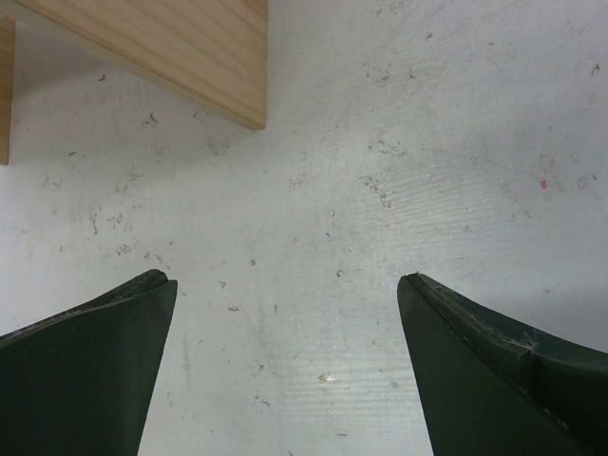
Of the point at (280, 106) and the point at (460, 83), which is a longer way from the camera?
the point at (280, 106)
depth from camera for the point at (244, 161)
361 mm
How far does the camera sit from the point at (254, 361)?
346 mm
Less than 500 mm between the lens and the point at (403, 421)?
yes
